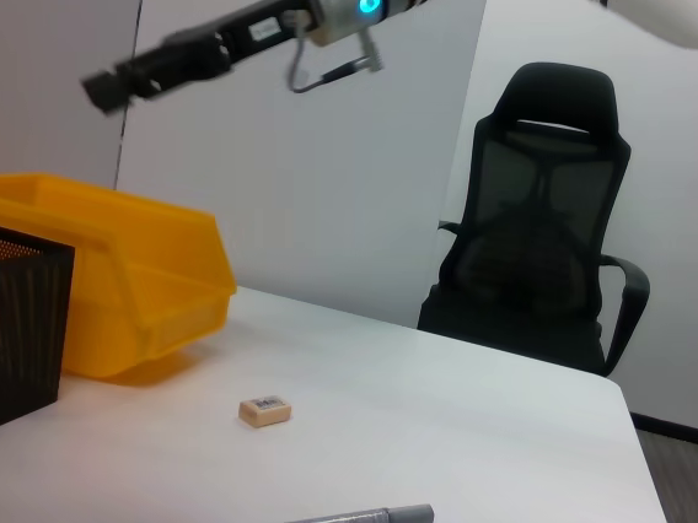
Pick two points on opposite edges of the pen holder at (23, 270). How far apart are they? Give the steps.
Real span ≈ 11.9 cm
Edges: (26, 235), (26, 413)
Span in the image = 413 - 235 = 178 px
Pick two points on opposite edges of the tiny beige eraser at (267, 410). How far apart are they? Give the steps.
Real span ≈ 3.7 cm
Edges: (240, 416), (291, 406)
Span in the image = √((291 - 240)² + (416 - 406)²) = 52 px
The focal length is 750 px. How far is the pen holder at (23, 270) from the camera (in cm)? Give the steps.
Depth = focal length × real span / span in the image = 750 × 11.9 / 178 = 50.1 cm
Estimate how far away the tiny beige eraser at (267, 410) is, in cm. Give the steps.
Depth = focal length × real span / span in the image = 750 × 3.7 / 52 = 53.4 cm
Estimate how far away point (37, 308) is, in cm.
47.4
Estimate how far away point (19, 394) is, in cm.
47.7
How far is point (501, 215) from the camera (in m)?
2.241
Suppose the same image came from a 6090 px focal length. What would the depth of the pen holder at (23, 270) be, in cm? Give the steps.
Depth = focal length × real span / span in the image = 6090 × 11.9 / 178 = 407.1 cm
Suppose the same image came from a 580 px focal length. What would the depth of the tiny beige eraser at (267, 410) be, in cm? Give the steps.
Depth = focal length × real span / span in the image = 580 × 3.7 / 52 = 41.3 cm
